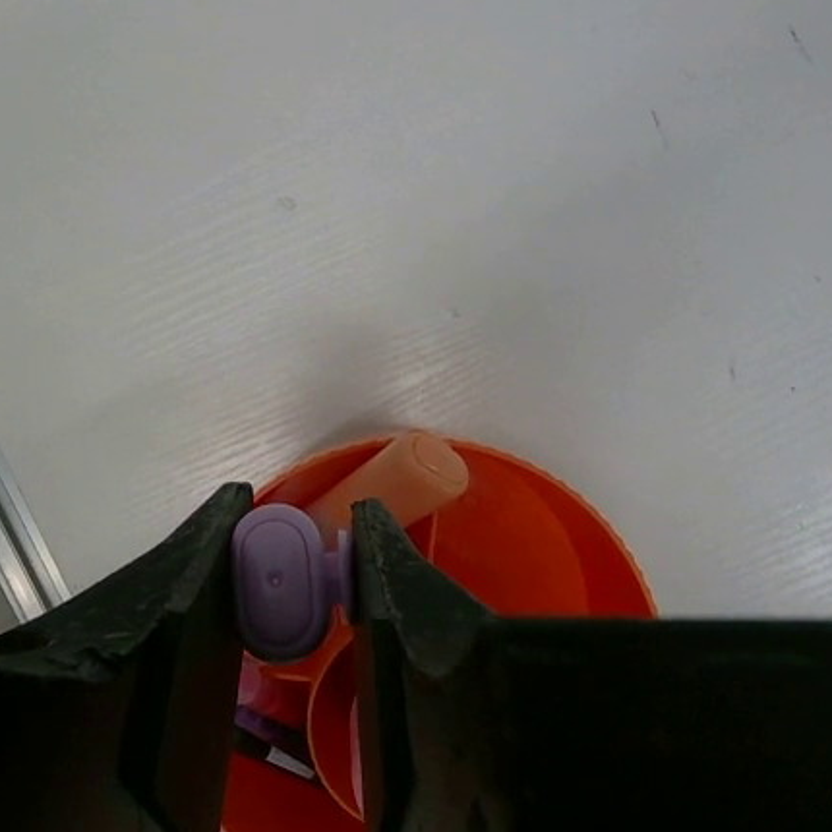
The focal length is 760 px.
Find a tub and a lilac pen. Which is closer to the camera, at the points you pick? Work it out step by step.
Tub: pixel (564, 536), depth ≈ 25.1 cm
Lilac pen: pixel (287, 581), depth ≈ 12.3 cm
Depths: 12.3 < 25.1
Answer: lilac pen
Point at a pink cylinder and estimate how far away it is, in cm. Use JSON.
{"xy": [389, 482], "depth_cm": 20.3}
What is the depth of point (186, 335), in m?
0.32
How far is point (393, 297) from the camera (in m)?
0.31
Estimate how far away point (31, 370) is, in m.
0.32
